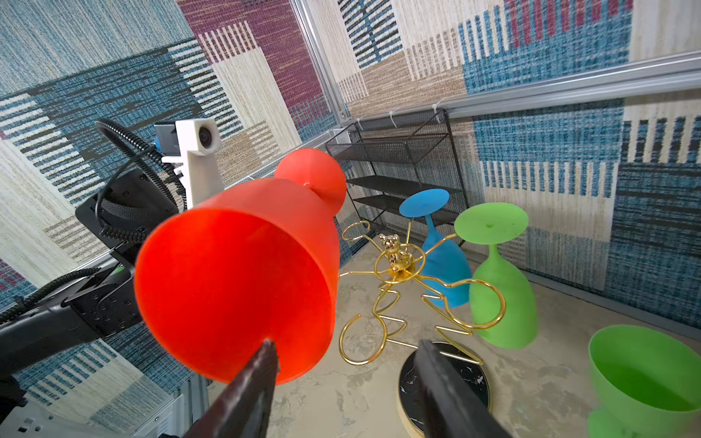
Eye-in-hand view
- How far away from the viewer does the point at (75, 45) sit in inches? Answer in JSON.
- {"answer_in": 19}
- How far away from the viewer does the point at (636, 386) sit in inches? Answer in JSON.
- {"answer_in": 11}
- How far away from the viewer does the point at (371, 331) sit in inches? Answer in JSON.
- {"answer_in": 24}
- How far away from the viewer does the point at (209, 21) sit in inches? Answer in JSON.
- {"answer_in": 24}
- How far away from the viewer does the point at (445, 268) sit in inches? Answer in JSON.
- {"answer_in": 15}
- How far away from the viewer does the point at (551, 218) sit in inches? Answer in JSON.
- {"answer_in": 19}
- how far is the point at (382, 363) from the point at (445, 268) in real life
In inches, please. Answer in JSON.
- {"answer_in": 11}
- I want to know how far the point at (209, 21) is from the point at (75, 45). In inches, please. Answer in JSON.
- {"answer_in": 10}
